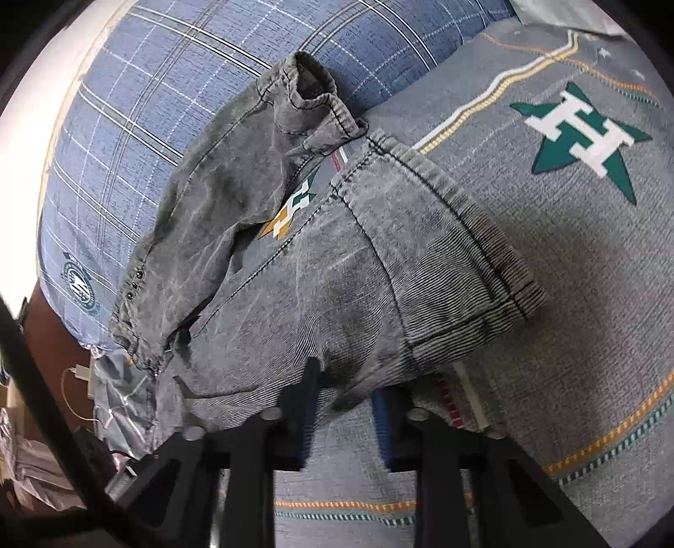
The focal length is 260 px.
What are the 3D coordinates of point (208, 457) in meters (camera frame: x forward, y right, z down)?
(0.061, -0.040, 0.050)

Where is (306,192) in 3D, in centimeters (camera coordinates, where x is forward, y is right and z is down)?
(24.6, -3.3, -10.2)

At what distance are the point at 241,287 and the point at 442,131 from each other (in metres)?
0.23

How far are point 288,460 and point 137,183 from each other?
0.39 metres

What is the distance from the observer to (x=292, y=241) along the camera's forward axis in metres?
0.21

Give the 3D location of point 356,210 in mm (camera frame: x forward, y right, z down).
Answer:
(169, 11, -56)

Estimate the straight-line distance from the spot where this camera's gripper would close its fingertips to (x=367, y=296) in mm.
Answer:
40

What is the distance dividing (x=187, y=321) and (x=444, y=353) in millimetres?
349

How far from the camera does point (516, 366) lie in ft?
0.27

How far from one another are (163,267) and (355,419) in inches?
15.21

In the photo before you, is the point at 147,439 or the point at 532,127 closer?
the point at 532,127

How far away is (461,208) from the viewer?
0.371 feet

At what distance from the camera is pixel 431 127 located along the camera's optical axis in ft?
0.50

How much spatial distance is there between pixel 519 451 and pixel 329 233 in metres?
0.17

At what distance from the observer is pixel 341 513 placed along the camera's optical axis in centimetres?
11.0

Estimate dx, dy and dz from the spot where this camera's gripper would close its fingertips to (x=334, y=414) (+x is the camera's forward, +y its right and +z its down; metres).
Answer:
(0.004, -0.004, 0.030)

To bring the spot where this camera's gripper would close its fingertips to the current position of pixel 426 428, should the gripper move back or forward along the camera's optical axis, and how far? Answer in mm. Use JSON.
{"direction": "back", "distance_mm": 58}

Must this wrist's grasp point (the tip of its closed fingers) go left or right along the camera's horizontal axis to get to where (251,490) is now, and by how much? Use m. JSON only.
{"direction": "left", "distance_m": 0.023}

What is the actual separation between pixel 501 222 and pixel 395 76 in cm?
25.1

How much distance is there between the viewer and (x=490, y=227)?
0.10 metres

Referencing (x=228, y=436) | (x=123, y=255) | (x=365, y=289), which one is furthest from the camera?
(x=123, y=255)

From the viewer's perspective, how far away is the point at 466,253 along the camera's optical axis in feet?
0.35

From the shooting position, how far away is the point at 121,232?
0.30 m

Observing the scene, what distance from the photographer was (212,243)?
30.8cm

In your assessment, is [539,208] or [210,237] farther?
[210,237]

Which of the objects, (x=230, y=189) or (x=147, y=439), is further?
(x=147, y=439)

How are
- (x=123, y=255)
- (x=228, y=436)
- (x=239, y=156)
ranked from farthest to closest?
(x=123, y=255) > (x=239, y=156) > (x=228, y=436)
